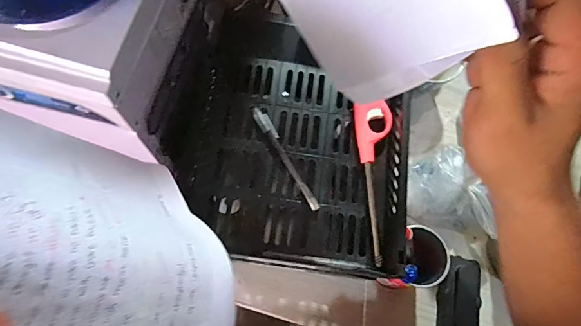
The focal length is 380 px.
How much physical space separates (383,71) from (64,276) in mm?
239

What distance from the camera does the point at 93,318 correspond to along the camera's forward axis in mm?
202

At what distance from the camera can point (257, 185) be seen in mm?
442

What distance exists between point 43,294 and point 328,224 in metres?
0.307

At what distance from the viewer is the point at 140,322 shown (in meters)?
0.226

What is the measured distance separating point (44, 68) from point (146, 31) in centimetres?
13.9

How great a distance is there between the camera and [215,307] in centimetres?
27.6

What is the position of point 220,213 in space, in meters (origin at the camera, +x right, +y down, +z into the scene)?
(-0.076, 0.055, 0.417)

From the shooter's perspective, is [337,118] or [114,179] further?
[337,118]

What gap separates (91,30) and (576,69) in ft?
1.830

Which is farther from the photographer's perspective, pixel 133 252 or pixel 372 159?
pixel 372 159

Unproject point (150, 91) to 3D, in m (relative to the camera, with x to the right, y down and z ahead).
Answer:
(-0.219, -0.112, 0.596)

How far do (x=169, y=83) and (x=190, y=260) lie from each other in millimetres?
455

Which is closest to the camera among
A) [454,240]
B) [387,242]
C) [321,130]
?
[387,242]

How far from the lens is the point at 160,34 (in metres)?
0.585

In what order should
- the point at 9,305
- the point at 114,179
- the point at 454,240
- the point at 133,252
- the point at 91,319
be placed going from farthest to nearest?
the point at 454,240
the point at 114,179
the point at 133,252
the point at 91,319
the point at 9,305

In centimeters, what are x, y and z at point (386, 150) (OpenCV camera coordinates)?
(11.6, -1.6, 47.0)

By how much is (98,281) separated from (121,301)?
1.9cm

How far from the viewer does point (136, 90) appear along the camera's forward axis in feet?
1.812

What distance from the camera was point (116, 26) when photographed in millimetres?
543

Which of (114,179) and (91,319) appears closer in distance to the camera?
(91,319)

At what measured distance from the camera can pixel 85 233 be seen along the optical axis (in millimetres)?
209

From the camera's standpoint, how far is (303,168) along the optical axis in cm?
45.8
